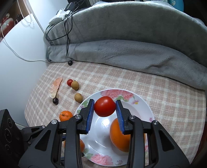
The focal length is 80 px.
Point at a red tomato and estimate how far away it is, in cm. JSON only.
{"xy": [104, 106], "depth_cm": 10.9}
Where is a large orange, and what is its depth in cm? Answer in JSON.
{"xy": [118, 137], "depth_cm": 10.0}
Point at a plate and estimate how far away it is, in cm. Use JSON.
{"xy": [141, 103], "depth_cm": 15.2}
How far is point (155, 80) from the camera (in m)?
0.20
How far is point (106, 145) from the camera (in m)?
0.14
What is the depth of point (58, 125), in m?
0.06
